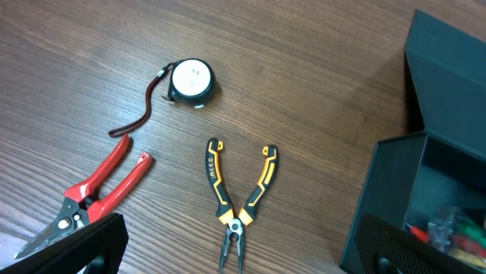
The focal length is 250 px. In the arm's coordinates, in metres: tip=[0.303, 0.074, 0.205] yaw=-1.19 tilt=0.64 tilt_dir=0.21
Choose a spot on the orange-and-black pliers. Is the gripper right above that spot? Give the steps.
Orange-and-black pliers: at (225, 213)
Where the gripper would land: (220, 196)
Offset right in the picture ≈ 0.005 m
Offset up in the picture ≈ -0.019 m
Picture right, in the arm's axes = (cos(yaw), sin(yaw)) = (cos(-1.19), sin(-1.19)) = (0.372, -0.928)
Picture up, in the arm's axes = (-sin(yaw), cos(yaw)) = (0.928, 0.372)
Move = offset right × picture right + offset up × picture up = 0.005 × (0.372, -0.928) + (-0.019) × (0.928, 0.372) = (-0.016, -0.012) m
New position = tip + move = (0.303, 0.074) + (-0.016, -0.012) = (0.287, 0.062) m
Length of the move = √((-0.016)² + (-0.012)²) = 0.02000 m
Lined up (within 0.02 m)? 0.02000 ≥ 0.02, so no
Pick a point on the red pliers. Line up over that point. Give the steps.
Red pliers: at (83, 209)
Where the gripper would land: (220, 196)
Offset right in the picture ≈ -0.154 m
Offset up in the picture ≈ -0.016 m
Picture right, in the arm's axes = (cos(yaw), sin(yaw)) = (cos(-1.19), sin(-1.19)) = (0.372, -0.928)
Picture up, in the arm's axes = (-sin(yaw), cos(yaw)) = (0.928, 0.372)
Move = offset right × picture right + offset up × picture up = -0.154 × (0.372, -0.928) + (-0.016) × (0.928, 0.372) = (-0.072, 0.137) m
New position = tip + move = (0.303, 0.074) + (-0.072, 0.137) = (0.231, 0.211) m
Length of the move = √((-0.072)² + 0.137²) = 0.155 m
Lined up already (within 0.02 m)? 0.155 ≥ 0.02, so no
